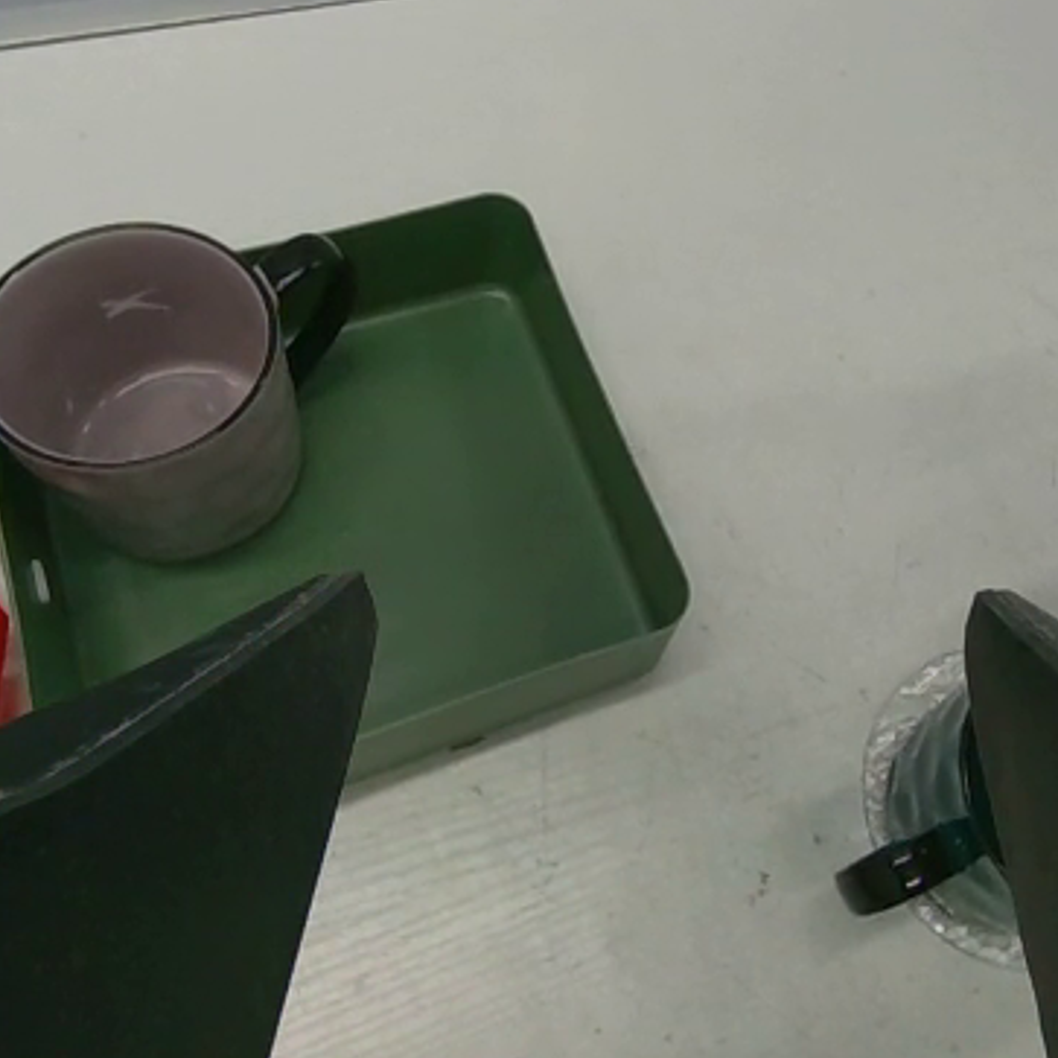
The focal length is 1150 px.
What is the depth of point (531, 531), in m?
0.434
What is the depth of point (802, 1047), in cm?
37.3
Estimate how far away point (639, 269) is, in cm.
49.8
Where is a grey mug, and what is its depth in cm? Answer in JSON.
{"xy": [135, 365], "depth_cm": 40.6}
